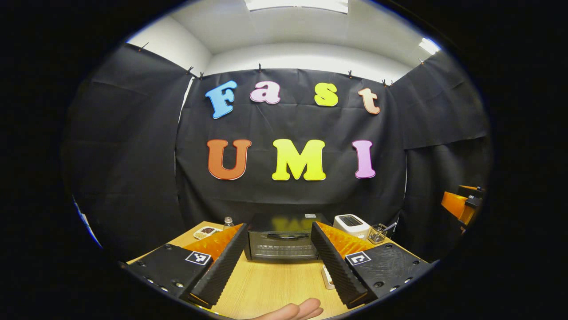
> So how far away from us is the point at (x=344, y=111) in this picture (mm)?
877 millimetres
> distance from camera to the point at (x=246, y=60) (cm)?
94.1 centimetres
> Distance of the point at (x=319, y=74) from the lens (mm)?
912 millimetres
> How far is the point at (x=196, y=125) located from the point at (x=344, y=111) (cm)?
104.8 centimetres
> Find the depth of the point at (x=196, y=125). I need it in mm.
824 millimetres
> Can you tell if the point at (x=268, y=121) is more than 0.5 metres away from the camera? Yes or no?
yes
